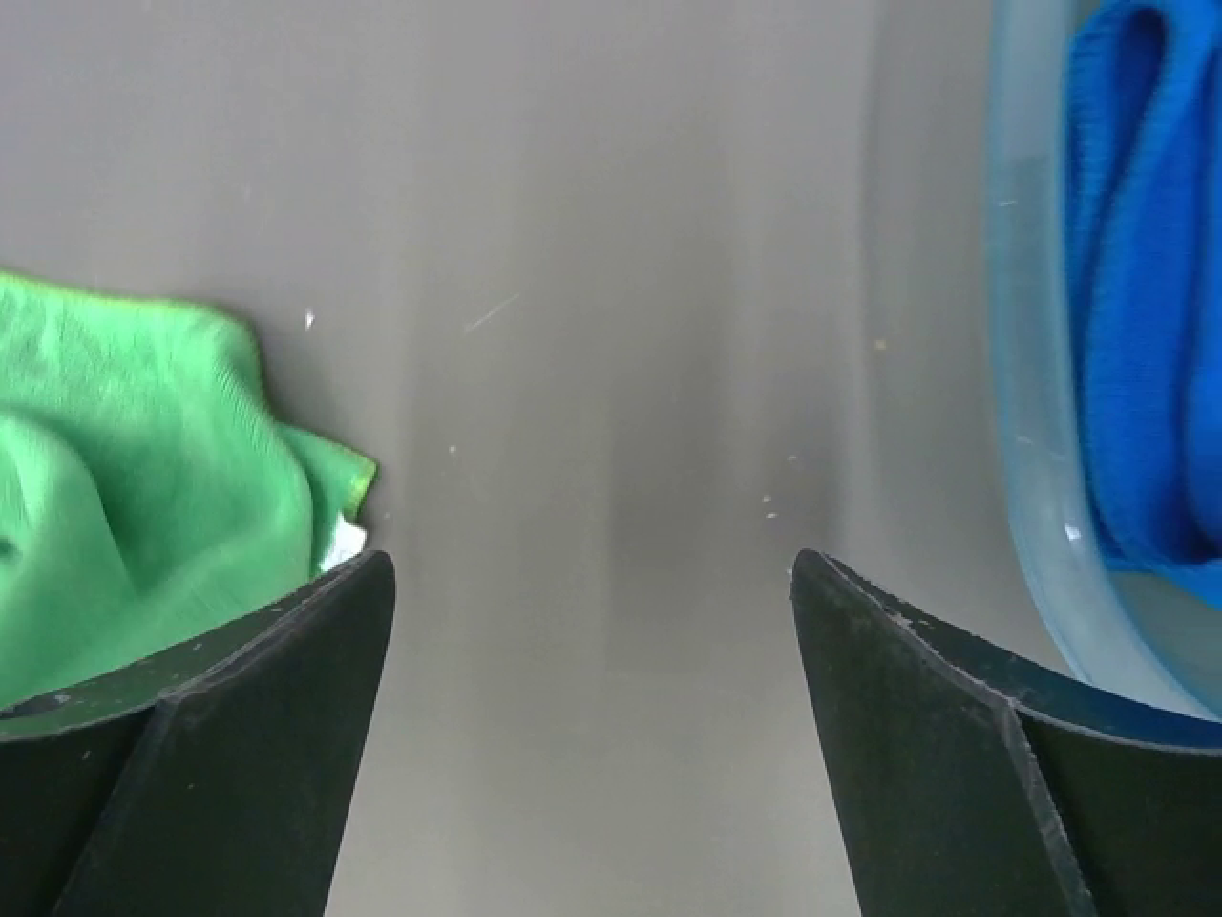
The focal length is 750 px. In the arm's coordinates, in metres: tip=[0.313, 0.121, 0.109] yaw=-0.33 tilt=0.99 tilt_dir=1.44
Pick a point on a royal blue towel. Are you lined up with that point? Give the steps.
Royal blue towel: at (1144, 342)
Spot straight below the gripper: (676, 553)
Gap right in the picture ≈ 0.126 m
Gap up in the picture ≈ 0.057 m
Picture right, in the arm's axes = (cos(yaw), sin(yaw)) = (cos(-0.33), sin(-0.33)) = (0.946, -0.324)
Picture up, in the arm's axes = (-sin(yaw), cos(yaw)) = (0.324, 0.946)
Move = gap right * picture right + gap up * picture up = 0.126 * (0.946, -0.324) + 0.057 * (0.324, 0.946) = (0.138, 0.013) m
Goal = tip + move = (0.313, 0.121) + (0.138, 0.013) = (0.451, 0.134) m
Length of the move = sqrt(0.138^2 + 0.013^2) = 0.139 m
Lined up (within 0.02 m)? 0.139 >= 0.02, so no
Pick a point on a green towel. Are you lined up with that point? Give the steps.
Green towel: at (134, 480)
Spot straight below the gripper: (676, 553)
Gap right in the picture ≈ -0.213 m
Gap up in the picture ≈ 0.024 m
Picture right, in the arm's axes = (cos(yaw), sin(yaw)) = (cos(-0.33), sin(-0.33)) = (0.946, -0.324)
Picture up, in the arm's axes = (-sin(yaw), cos(yaw)) = (0.324, 0.946)
Move = gap right * picture right + gap up * picture up = -0.213 * (0.946, -0.324) + 0.024 * (0.324, 0.946) = (-0.194, 0.092) m
Goal = tip + move = (0.313, 0.121) + (-0.194, 0.092) = (0.119, 0.213) m
Length of the move = sqrt((-0.194)^2 + 0.092^2) = 0.215 m
Lined up (within 0.02 m)? 0.215 >= 0.02, so no
